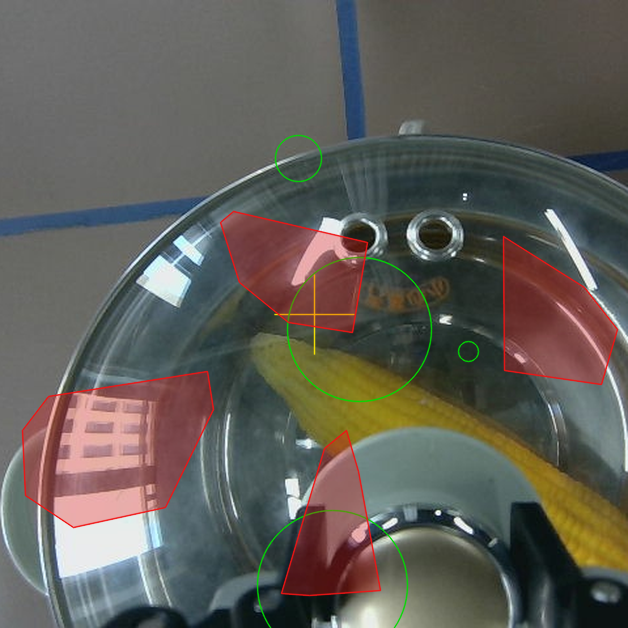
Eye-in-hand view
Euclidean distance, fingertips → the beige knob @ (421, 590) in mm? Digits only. 30
